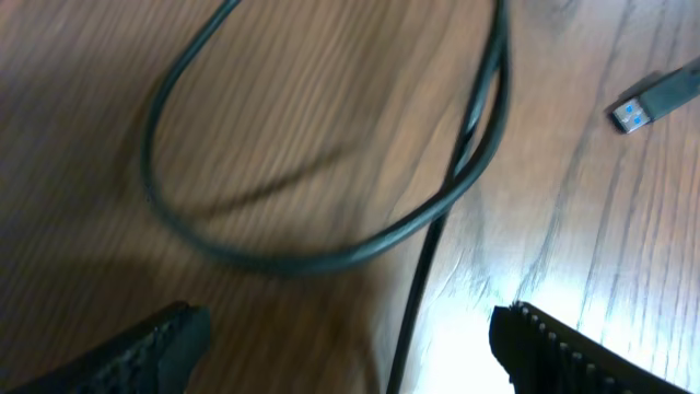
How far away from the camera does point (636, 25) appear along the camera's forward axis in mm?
174

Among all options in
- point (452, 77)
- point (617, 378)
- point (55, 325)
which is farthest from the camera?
point (452, 77)

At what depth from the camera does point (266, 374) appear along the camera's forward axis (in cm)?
12.9

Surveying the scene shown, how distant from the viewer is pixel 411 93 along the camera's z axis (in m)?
0.155

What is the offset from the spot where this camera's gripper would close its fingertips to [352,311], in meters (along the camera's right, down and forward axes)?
(0.001, 0.010, 0.041)

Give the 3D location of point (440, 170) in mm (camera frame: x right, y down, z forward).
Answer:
(37, -12, 150)

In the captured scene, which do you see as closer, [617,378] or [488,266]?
[617,378]

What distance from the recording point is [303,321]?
5.26 inches

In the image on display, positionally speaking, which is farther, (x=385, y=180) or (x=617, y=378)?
(x=385, y=180)

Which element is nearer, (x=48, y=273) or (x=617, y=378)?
(x=617, y=378)

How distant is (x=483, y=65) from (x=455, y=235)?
0.260ft

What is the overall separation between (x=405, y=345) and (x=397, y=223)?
0.154 feet

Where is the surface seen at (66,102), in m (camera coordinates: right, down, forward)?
(-0.113, -0.037, 0.138)

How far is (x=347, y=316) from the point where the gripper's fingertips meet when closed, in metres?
0.042

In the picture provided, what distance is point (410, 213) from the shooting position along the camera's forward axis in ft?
0.476

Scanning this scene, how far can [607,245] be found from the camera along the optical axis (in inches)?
6.00

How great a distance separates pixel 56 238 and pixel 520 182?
0.184 m

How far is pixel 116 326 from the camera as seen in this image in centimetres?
12.6

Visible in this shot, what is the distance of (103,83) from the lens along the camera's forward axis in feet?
0.461

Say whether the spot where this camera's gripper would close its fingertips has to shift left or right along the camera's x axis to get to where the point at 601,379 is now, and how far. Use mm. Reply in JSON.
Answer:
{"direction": "right", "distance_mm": 44}

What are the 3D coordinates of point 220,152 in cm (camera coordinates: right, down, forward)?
(-5.3, -1.8, 14.1)

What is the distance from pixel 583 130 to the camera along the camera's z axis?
161 mm

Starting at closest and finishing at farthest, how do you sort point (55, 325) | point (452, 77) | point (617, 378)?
point (617, 378) → point (55, 325) → point (452, 77)

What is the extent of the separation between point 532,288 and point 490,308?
0.066ft

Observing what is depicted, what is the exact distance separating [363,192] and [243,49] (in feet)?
0.259

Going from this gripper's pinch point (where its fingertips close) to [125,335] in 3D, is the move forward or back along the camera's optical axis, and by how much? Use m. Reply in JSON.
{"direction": "back", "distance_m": 0.024}

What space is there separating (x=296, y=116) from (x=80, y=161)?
8.4 centimetres
